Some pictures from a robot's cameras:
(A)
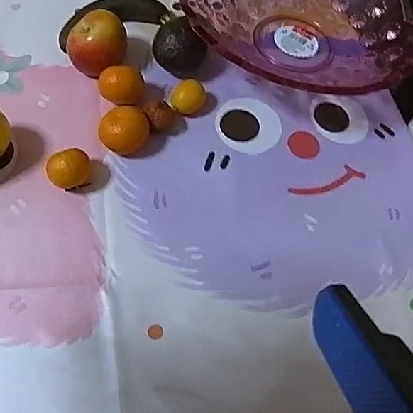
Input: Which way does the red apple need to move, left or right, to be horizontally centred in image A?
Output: Right
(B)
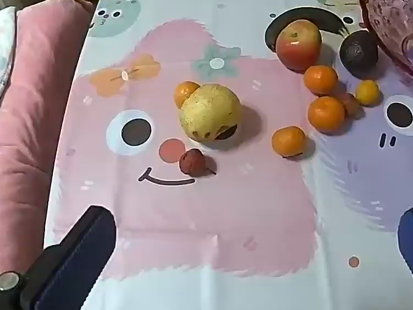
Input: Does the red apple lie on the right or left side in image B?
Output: Right
